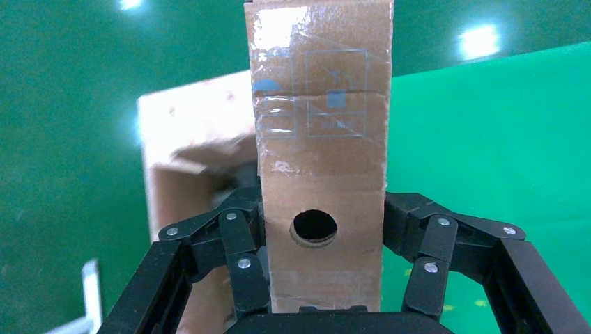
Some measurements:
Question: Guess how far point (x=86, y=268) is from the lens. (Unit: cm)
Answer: approx. 68 cm

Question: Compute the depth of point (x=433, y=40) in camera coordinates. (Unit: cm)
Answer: approx. 58 cm

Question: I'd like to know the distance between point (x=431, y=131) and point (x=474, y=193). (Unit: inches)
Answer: approx. 6 in

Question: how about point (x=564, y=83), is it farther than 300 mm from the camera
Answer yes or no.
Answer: yes

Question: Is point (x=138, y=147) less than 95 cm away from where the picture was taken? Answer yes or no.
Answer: yes

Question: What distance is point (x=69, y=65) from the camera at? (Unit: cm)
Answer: approx. 67 cm

